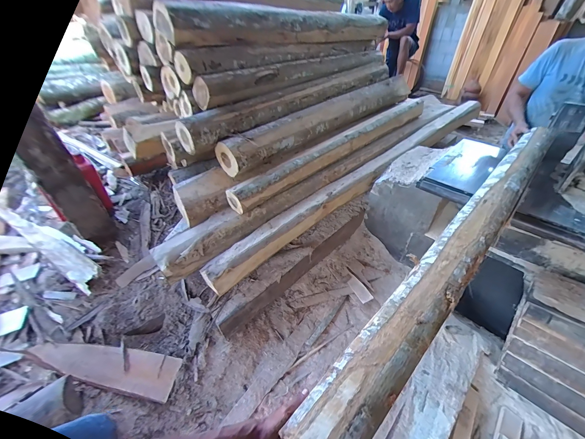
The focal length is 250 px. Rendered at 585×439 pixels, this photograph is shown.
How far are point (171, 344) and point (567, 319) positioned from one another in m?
1.80

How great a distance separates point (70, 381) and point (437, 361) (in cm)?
177.4

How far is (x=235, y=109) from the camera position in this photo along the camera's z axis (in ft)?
4.62

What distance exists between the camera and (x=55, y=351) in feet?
3.68

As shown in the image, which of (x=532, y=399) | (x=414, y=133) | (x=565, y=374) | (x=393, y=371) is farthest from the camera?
(x=414, y=133)

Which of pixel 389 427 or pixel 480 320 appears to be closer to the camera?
pixel 389 427

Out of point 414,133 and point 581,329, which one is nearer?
point 581,329

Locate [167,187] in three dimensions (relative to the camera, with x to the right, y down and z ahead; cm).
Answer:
(-87.0, -22.6, 174.3)

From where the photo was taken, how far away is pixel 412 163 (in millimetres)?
1679

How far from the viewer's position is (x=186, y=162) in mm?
1551

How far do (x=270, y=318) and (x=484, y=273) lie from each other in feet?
4.74

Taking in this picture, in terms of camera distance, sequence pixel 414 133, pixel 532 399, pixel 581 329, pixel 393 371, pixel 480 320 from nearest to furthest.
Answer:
pixel 393 371
pixel 581 329
pixel 532 399
pixel 480 320
pixel 414 133

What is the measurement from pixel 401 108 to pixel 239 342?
6.997 feet

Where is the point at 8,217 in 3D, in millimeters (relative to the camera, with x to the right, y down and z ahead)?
(-1972, -18, 1731)

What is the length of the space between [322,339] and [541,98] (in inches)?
74.87

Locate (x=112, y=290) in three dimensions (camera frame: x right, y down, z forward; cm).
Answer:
(-100.2, 39.6, 138.7)

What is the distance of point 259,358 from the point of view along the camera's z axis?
1.39 metres

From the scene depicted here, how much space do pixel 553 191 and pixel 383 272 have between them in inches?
39.36

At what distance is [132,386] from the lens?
3.751 feet

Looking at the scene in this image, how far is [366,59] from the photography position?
214.2cm

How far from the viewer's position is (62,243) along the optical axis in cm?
142.0

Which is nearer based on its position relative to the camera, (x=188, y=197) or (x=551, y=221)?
(x=551, y=221)

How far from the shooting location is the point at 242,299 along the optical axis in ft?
4.54
